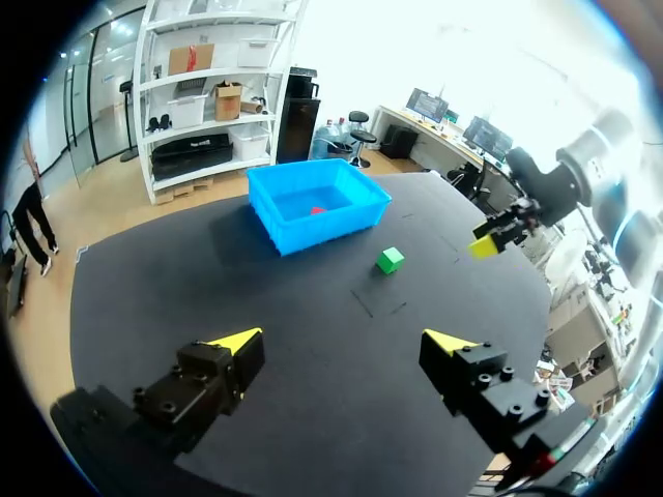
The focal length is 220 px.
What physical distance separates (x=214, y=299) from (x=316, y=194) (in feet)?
1.01

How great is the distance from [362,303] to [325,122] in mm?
2286

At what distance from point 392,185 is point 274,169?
35.8 cm

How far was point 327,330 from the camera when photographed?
27.2cm

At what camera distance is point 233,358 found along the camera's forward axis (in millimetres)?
74

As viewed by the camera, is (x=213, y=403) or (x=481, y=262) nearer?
(x=213, y=403)

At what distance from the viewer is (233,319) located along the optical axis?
0.812ft

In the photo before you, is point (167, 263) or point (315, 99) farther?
point (315, 99)

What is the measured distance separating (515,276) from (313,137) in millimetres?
2153

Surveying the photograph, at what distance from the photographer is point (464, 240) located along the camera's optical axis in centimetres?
51.5

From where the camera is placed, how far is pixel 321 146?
2.01m

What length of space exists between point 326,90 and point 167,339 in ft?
7.96

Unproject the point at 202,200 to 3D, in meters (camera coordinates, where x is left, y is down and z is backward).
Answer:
(1.043, -0.399, -1.367)

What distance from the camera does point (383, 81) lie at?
6.722ft

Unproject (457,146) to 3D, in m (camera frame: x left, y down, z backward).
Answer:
(-1.292, -1.191, -1.969)

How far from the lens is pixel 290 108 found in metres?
1.56

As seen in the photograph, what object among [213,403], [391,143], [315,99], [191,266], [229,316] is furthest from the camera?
[391,143]

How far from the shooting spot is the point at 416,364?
262mm

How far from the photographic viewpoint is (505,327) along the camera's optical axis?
0.34m

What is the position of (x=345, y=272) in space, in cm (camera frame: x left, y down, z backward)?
(-0.7, 3.1, -34.5)

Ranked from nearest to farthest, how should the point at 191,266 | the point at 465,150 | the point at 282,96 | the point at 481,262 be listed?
1. the point at 191,266
2. the point at 481,262
3. the point at 282,96
4. the point at 465,150

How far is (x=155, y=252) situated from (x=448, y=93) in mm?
3723
